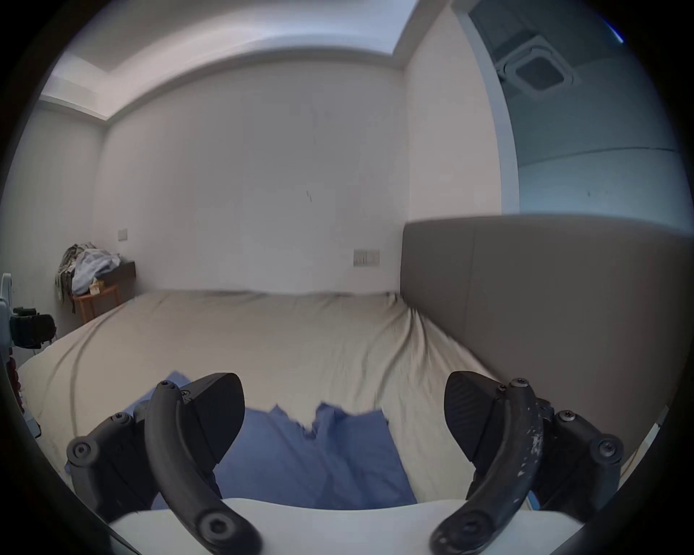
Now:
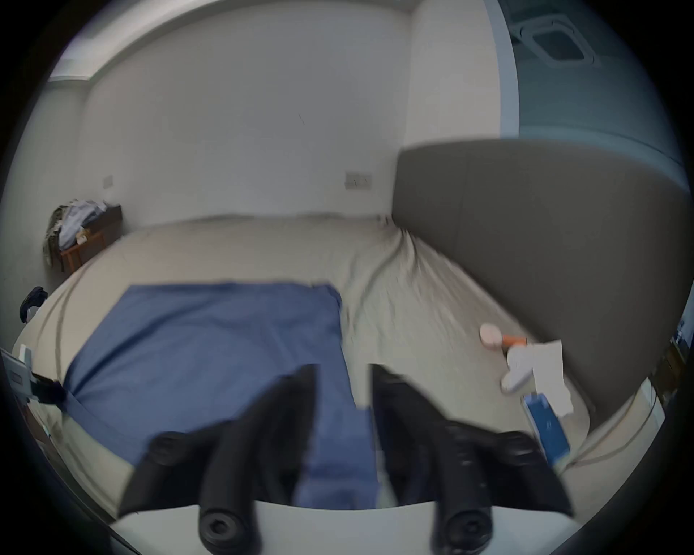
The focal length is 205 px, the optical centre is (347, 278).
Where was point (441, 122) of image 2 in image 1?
[444, 197]
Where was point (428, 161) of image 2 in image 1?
[433, 241]
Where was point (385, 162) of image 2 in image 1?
[392, 238]
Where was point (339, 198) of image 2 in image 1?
[348, 277]
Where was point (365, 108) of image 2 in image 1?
[370, 185]
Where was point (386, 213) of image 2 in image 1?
[395, 289]
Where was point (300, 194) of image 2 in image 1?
[310, 274]
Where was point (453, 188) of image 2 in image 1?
[460, 272]
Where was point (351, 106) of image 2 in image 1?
[357, 184]
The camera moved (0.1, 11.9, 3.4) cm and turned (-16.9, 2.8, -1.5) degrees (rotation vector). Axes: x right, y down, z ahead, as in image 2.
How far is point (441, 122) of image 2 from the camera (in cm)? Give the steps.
In image 1: (444, 197)
Lens distortion: too large to triangulate
Depth by eye ≈ 74.6 cm
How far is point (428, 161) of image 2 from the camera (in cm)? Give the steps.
In image 1: (433, 241)
Lens distortion: too large to triangulate
Depth by eye ≈ 81.4 cm
